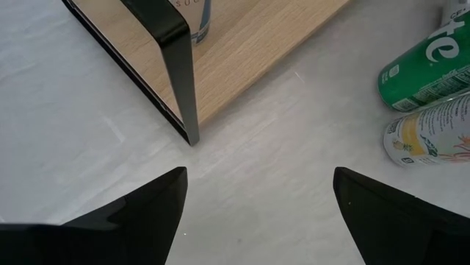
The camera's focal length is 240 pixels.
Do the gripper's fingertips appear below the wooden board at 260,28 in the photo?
yes

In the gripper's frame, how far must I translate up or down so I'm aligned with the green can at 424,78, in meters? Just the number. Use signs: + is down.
-0.029

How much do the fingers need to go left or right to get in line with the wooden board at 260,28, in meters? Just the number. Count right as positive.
0.012

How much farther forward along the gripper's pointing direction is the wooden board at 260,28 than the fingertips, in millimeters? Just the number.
150

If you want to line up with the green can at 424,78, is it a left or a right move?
right

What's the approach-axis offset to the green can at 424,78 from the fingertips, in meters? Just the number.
0.133

